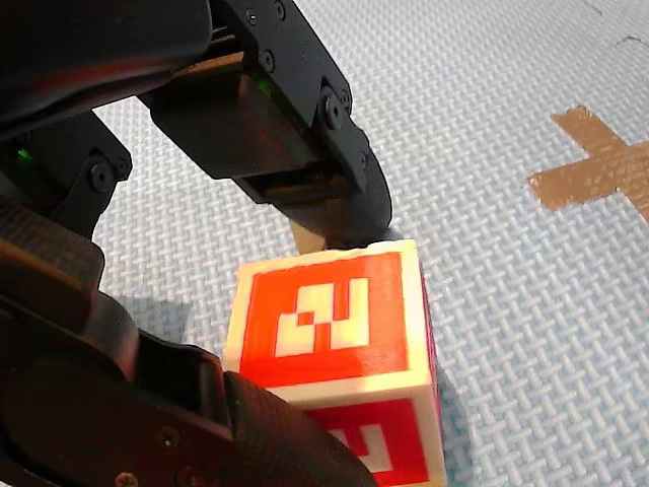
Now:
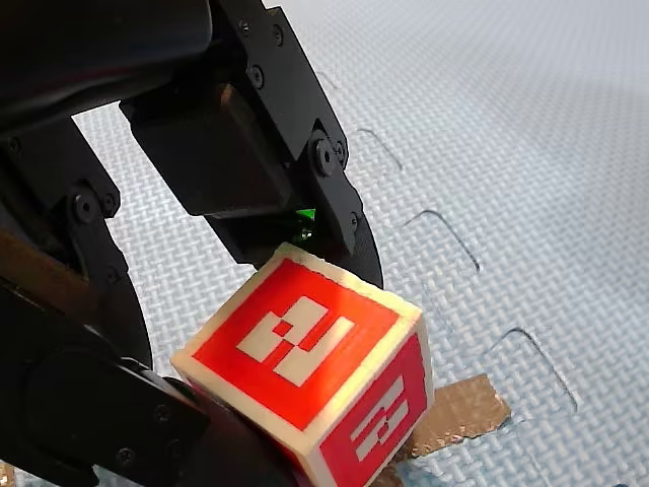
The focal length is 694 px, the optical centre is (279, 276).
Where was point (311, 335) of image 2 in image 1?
moved
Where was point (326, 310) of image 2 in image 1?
moved
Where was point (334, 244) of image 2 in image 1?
moved
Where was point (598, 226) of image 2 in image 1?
out of view
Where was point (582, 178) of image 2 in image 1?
out of view
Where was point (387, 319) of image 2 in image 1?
moved
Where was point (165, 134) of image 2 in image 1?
moved
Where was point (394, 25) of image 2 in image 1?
out of view
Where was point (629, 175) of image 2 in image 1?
out of view
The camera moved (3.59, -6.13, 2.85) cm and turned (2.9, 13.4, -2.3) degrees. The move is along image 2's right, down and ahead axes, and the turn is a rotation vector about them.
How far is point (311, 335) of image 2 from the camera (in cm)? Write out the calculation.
Match in image 1: it moved, so can't triangulate
Depth by eye: about 11.6 cm
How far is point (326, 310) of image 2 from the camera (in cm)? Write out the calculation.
Match in image 1: it moved, so can't triangulate
Depth by eye: about 11.9 cm
